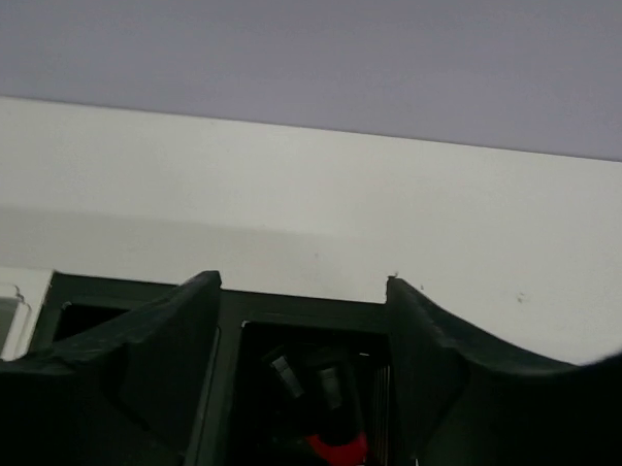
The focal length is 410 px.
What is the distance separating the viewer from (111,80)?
14.79 inches

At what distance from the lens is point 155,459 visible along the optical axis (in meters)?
0.093

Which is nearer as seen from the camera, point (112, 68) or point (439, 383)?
point (439, 383)

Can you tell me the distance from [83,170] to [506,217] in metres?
0.393

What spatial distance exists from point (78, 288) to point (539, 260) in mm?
342

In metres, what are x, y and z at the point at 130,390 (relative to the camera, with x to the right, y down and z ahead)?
(-0.037, 0.032, 0.082)

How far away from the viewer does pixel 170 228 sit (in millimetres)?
359

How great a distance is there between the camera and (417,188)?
0.369m

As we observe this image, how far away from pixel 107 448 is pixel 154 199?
0.323m

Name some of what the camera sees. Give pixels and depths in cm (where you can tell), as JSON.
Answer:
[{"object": "orange-red-capped highlighter", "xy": [337, 451]}, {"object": "black box", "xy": [305, 309], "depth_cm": 19.9}]

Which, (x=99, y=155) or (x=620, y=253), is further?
(x=99, y=155)

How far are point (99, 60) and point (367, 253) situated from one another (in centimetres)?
28.6

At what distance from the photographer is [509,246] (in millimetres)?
346

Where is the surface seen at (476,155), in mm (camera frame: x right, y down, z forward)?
(156, -74, 381)

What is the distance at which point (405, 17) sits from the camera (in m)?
0.275

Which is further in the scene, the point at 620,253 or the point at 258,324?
the point at 620,253

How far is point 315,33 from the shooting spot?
298mm

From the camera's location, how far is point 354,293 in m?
0.334
